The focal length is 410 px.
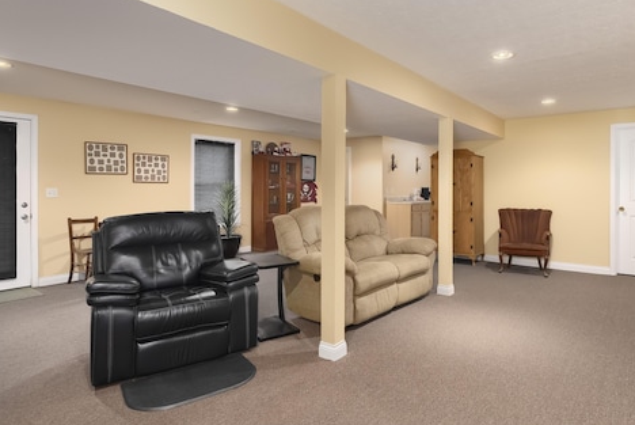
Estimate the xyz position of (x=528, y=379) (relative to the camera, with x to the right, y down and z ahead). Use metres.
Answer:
(1.37, 1.07, 2.60)

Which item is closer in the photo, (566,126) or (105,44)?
(105,44)

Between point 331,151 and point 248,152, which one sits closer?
point 331,151

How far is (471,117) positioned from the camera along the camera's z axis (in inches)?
201

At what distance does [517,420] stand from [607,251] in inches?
177

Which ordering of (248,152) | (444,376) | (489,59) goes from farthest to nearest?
(248,152), (489,59), (444,376)

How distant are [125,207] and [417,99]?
4.42 metres

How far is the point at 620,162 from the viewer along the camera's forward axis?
17.4 ft

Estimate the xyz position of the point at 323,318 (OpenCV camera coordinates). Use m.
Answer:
(0.06, 0.77, 3.06)

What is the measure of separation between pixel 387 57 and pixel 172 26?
187 centimetres

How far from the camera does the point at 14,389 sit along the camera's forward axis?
2696 mm

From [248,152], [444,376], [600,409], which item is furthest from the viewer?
[248,152]

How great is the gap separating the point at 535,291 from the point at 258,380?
358 cm

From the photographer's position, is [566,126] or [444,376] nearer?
[444,376]

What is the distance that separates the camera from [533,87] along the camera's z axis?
4219 mm

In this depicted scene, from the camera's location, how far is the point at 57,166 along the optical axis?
534 cm

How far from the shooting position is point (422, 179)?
362 inches

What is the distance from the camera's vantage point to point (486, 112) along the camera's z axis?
219 inches

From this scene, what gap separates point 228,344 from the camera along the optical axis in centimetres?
301

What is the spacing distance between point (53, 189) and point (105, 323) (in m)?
3.53

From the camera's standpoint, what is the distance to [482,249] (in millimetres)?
6629

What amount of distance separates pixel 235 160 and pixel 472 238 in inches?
169

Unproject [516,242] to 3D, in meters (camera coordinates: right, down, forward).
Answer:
(2.96, 0.44, 5.88)
